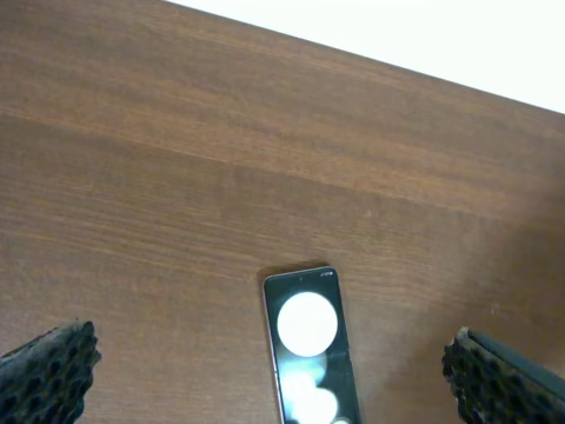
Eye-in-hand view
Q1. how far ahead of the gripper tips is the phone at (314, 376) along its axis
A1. 17.3 cm.

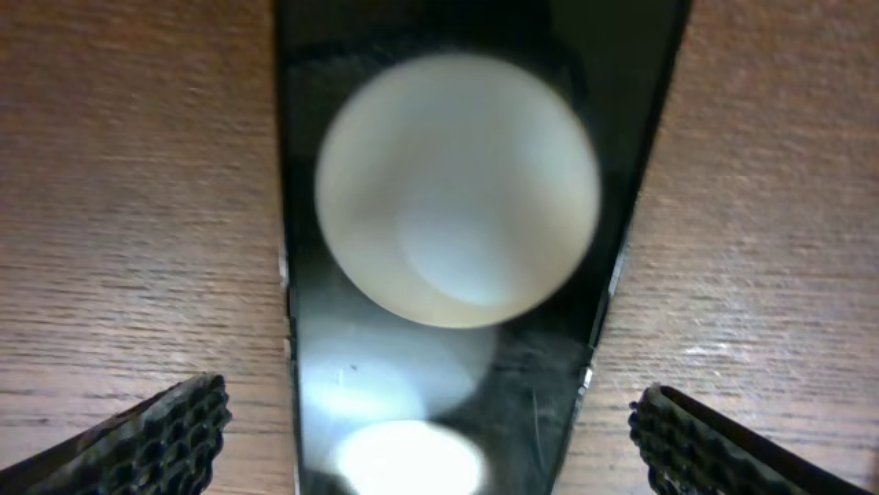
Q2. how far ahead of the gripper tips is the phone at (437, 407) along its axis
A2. 1.6 cm.

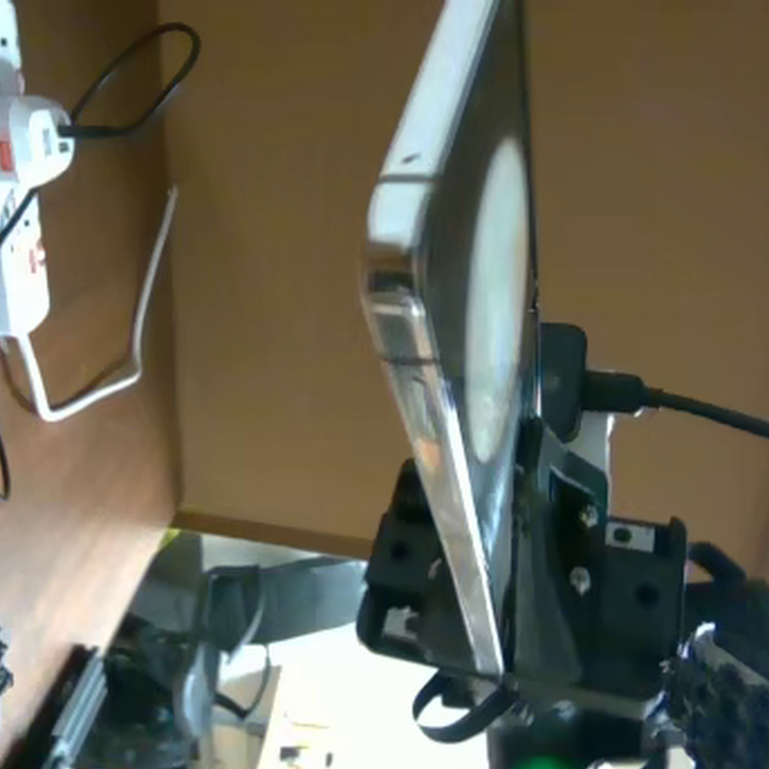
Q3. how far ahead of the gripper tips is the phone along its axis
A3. 1.4 cm.

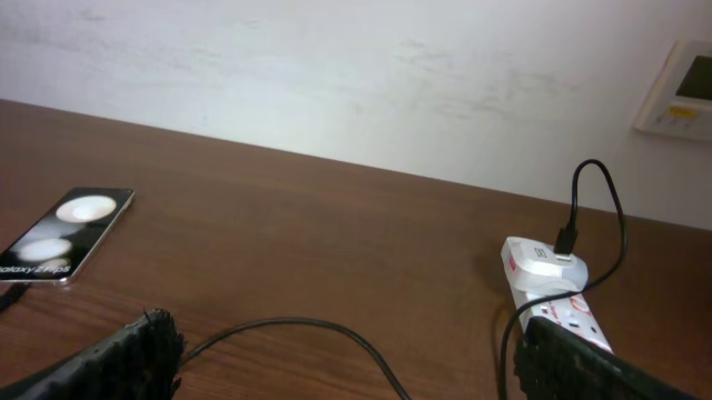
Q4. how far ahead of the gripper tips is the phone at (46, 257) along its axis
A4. 20.8 cm.

